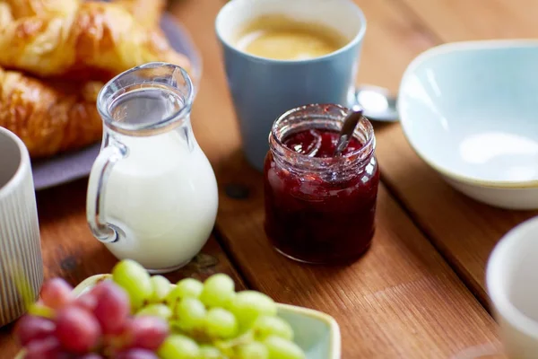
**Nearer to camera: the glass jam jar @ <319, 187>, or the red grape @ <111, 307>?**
the red grape

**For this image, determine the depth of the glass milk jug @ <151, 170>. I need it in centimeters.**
about 58.7 cm

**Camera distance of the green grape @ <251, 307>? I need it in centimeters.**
about 52.6 cm

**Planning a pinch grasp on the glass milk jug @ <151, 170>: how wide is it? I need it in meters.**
about 0.066 m

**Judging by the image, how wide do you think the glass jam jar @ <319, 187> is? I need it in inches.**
about 2.5 in

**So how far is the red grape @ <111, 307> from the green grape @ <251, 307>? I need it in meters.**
about 0.071 m

